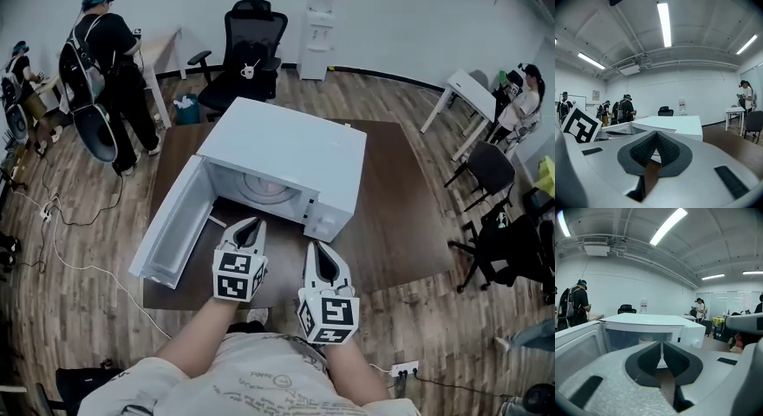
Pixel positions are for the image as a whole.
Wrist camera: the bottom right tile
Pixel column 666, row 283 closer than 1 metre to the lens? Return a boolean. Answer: false
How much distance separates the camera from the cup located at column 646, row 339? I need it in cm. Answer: That's 30.9 centimetres.
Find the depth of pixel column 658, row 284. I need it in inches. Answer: About 108.5 inches from the camera.
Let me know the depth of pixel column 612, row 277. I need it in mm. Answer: About 1770 millimetres from the camera.
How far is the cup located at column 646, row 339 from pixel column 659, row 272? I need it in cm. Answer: 319.8 centimetres
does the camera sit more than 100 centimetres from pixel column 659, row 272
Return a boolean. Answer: true
